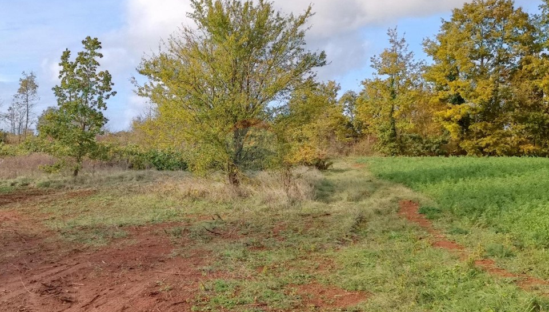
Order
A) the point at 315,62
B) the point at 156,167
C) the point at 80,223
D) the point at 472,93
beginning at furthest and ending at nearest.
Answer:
the point at 472,93 > the point at 156,167 > the point at 315,62 > the point at 80,223

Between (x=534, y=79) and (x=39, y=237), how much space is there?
29318 millimetres

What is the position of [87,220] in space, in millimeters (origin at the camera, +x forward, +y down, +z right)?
(8016, 1330, -3845)

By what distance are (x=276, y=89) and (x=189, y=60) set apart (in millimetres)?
2573

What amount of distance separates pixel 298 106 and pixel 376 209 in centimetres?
337

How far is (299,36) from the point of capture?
11.2 metres

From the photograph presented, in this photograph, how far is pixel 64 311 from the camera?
3839mm

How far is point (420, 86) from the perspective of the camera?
29211 millimetres

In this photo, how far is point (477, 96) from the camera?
1007 inches

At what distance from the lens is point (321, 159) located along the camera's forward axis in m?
19.4

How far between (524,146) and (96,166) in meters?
25.5

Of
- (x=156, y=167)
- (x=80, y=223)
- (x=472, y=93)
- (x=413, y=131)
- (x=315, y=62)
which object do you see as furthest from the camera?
(x=413, y=131)

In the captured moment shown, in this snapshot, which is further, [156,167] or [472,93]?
[472,93]

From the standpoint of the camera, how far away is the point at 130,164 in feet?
59.3

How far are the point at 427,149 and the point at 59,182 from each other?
944 inches

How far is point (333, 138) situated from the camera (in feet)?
108

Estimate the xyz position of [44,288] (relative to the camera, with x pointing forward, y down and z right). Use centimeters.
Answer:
(440, 150, -260)

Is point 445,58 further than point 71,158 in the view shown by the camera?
Yes

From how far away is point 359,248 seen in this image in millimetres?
6208

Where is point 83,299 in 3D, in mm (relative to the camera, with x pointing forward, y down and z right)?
(4145, 1515, -2027)

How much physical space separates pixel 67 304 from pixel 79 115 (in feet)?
36.4

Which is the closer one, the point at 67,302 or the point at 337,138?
the point at 67,302

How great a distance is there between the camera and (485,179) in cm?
1308
